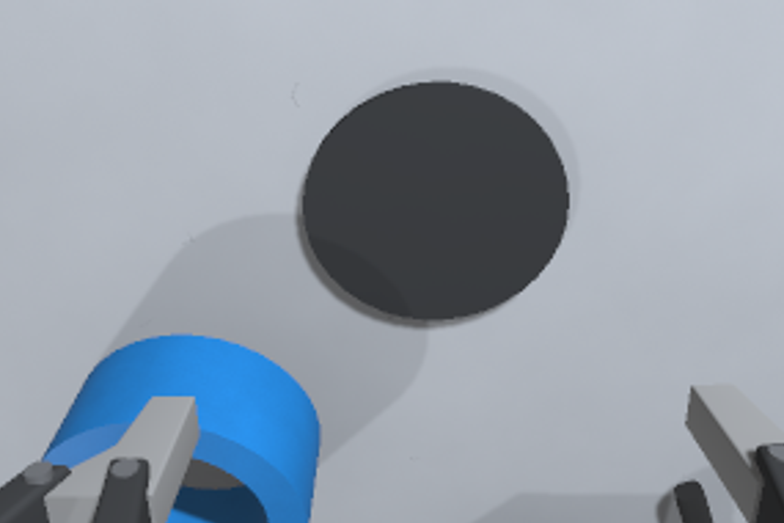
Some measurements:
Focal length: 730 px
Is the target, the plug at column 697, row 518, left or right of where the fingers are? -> right
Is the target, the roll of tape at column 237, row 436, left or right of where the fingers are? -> left
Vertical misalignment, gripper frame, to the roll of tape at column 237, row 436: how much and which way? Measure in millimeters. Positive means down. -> 69
